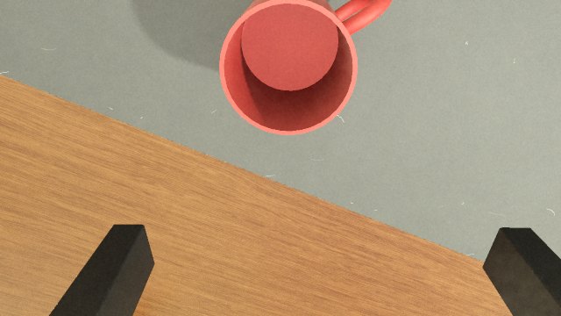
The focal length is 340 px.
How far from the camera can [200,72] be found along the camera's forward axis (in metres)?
0.31

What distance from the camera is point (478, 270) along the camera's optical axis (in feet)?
5.33

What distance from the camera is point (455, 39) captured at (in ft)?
0.94

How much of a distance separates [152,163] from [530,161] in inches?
50.78

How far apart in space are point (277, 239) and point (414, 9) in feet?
4.55

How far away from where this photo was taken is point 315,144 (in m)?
0.34

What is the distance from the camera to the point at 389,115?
1.061 feet

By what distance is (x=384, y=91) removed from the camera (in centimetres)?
31.2

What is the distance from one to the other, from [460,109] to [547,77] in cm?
7.4

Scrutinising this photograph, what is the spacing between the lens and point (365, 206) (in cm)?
38.2

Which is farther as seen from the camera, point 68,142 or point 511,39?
point 68,142

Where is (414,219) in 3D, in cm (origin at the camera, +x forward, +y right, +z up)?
(38.9, 15.5, -7.1)

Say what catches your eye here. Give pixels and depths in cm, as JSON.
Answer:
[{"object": "mug", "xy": [294, 61], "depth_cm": 29.6}]

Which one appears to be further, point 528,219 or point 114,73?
point 528,219

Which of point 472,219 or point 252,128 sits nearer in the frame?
point 252,128

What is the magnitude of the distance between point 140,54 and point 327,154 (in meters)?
0.20

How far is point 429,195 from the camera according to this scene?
1.216 feet

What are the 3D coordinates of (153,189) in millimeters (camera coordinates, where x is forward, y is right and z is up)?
(1439, -541, -133)
